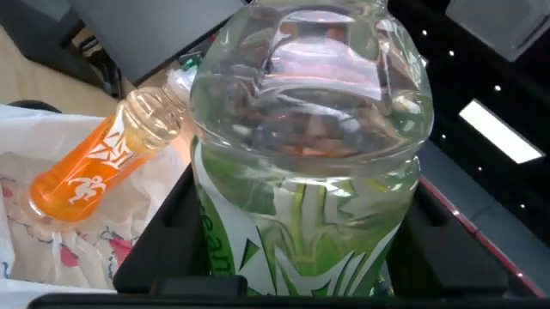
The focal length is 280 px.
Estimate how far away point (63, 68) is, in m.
0.61
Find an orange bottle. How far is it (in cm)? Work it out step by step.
Location: (65, 192)
Endpoints: (37, 219), (185, 87)
Size in the image = √((185 − 37)² + (219 − 87)²) = 198 px
True size ≈ 21.7 cm
Depth = focal length × true size ÷ size in the image = 280 × 21.7 ÷ 198 = 30.7 cm
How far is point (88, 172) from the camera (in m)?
0.30
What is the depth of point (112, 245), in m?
0.37
